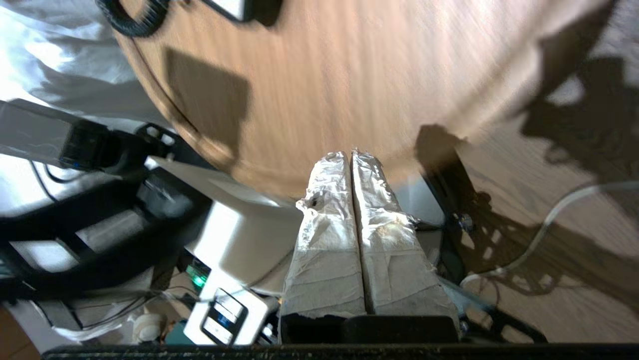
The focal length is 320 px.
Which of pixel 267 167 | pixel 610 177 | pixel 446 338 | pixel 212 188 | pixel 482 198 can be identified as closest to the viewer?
pixel 446 338

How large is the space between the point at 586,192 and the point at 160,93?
0.771 meters

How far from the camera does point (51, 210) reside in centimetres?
25.6

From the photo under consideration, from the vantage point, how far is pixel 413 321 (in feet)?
0.214

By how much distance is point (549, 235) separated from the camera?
0.703 meters

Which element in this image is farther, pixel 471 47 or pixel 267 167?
pixel 267 167

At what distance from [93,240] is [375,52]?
27.9cm

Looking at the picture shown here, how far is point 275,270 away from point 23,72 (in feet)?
1.796

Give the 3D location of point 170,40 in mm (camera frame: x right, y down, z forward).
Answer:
(-134, -130, 289)

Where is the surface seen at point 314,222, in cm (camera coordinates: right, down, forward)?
(-0.1, 1.1, 9.0)

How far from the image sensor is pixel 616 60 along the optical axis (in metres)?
0.542

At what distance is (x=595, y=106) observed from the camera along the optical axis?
57.9cm

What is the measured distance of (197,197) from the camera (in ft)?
0.978

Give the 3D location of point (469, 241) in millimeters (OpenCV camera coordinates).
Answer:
(382, 147, 812)

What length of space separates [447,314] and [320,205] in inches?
1.70

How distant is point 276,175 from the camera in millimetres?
270

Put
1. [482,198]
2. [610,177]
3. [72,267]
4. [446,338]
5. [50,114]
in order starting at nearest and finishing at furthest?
[446,338] → [72,267] → [50,114] → [610,177] → [482,198]

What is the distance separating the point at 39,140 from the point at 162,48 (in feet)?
1.103

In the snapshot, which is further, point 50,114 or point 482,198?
point 482,198

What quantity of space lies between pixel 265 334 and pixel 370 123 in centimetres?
42.3

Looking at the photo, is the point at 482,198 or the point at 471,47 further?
the point at 482,198

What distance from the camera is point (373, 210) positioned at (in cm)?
9.2

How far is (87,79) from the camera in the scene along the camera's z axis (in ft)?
1.870
